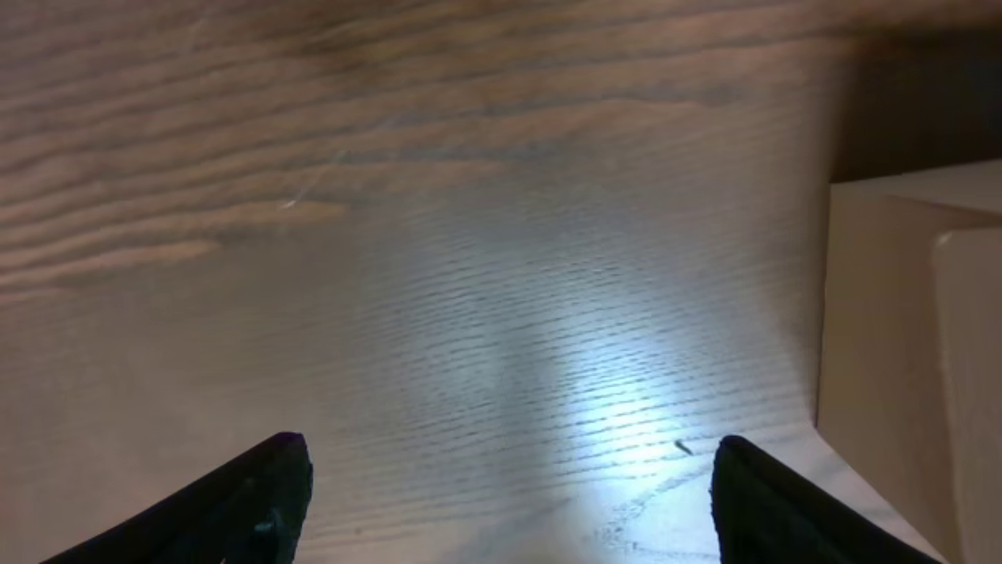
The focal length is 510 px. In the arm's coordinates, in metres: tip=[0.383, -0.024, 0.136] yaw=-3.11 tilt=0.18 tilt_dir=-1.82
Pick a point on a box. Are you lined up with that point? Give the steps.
Box: pixel (910, 389)
Going straight down, the gripper lands at: (487, 267)
Gap right in the image ~ 0.152 m
Gap up in the image ~ -0.028 m
Image right, in the arm's axes = (cos(yaw), sin(yaw)) = (cos(-3.11), sin(-3.11)) = (-1.000, -0.032)
Image up, in the arm's axes = (-sin(yaw), cos(yaw)) = (0.032, -1.000)
Move = gap right * image right + gap up * image up = 0.152 * (-1.000, -0.032) + (-0.028) * (0.032, -1.000) = (-0.153, 0.023) m
Goal = tip + move = (0.383, -0.024) + (-0.153, 0.023) = (0.230, -0.001) m
Length of the move = sqrt((-0.153)**2 + 0.023**2) = 0.155 m
Lined up (within 0.02 m)? 0.155 >= 0.02, so no
